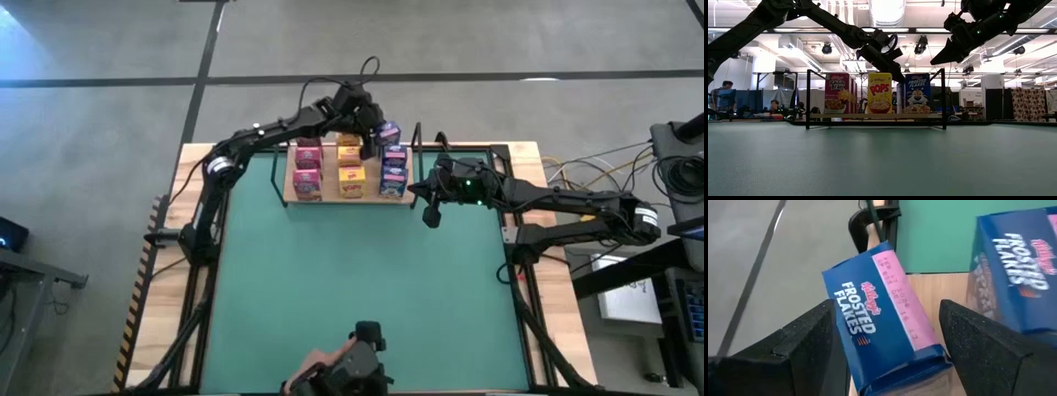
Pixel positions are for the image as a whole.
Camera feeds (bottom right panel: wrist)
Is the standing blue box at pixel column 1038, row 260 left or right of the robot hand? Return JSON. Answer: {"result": "right"}
